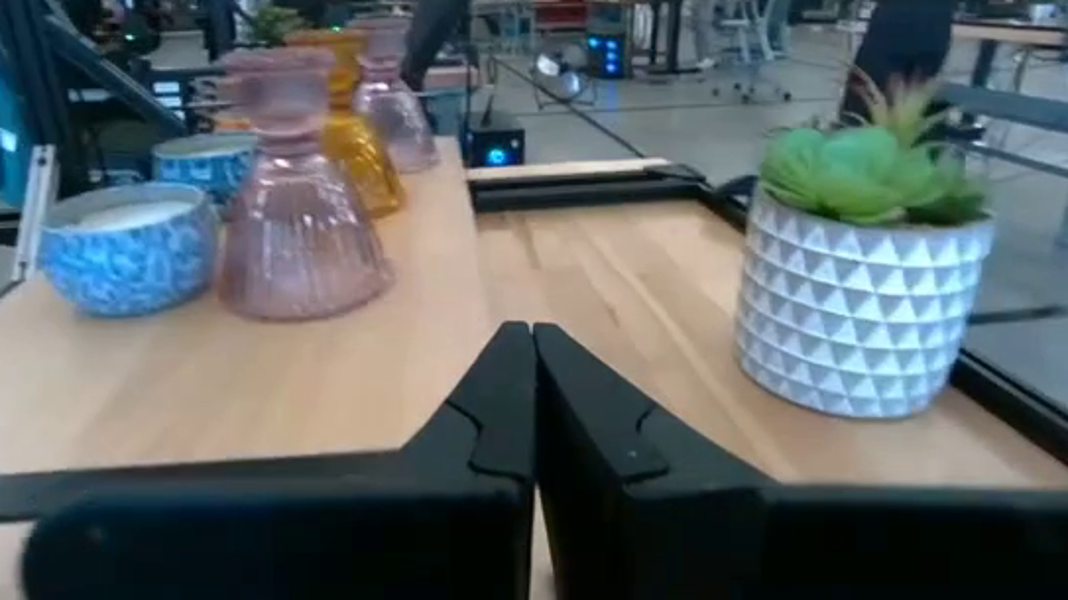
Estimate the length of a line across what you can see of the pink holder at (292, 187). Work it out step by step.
Actual size ≈ 9.5 cm
Edges: (305, 48), (305, 319)
Size in the image = 319 - 48 = 271 px
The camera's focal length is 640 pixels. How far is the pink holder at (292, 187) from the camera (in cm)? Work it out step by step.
Depth = focal length × actual size / size in the image = 640 × 9.5 / 271 = 22.4 cm
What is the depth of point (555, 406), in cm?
8.3
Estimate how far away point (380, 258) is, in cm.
25.2
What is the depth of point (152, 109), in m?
0.703
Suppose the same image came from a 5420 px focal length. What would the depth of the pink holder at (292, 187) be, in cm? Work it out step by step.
Depth = focal length × actual size / size in the image = 5420 × 9.5 / 271 = 190.0 cm
